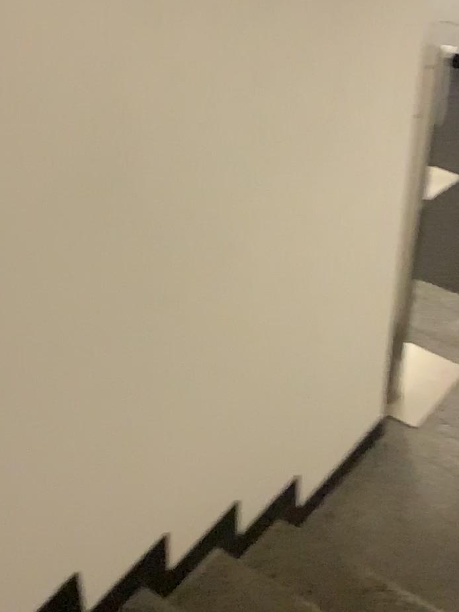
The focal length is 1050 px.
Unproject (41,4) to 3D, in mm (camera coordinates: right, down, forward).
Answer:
(-288, -461, 1596)

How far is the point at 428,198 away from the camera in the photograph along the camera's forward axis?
194 inches

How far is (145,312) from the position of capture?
217 centimetres

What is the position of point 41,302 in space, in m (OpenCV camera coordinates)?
(-0.33, -0.01, 1.87)

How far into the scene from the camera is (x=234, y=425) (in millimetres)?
2734

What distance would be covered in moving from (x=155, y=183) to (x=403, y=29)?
87cm

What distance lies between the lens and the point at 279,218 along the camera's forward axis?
2.48 meters

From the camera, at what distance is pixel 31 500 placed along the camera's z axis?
208 centimetres

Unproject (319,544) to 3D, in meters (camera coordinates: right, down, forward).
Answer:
(0.27, 0.71, 3.16)

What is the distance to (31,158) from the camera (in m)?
1.71

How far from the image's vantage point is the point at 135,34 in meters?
1.80

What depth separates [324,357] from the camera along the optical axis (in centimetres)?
303

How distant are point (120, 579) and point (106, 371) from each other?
57cm

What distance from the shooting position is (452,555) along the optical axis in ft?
10.6
